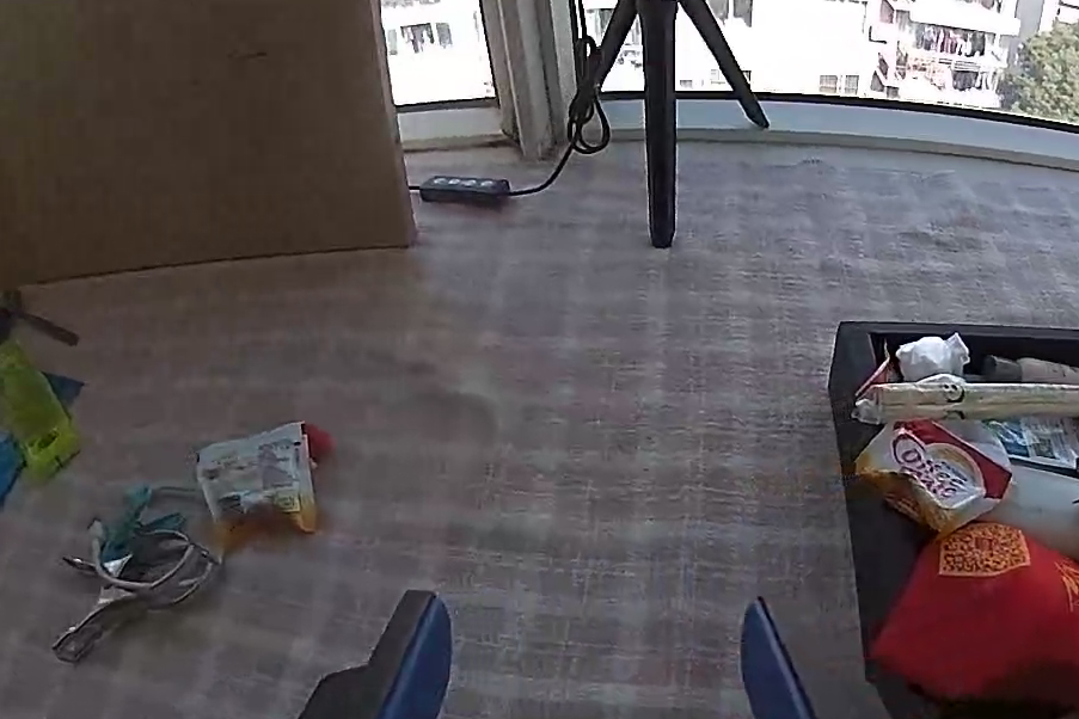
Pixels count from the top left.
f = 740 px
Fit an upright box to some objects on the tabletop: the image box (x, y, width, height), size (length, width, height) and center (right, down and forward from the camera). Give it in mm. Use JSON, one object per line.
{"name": "snack packet", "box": [196, 423, 136, 130], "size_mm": [66, 53, 27], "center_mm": [-142, 60, 354]}

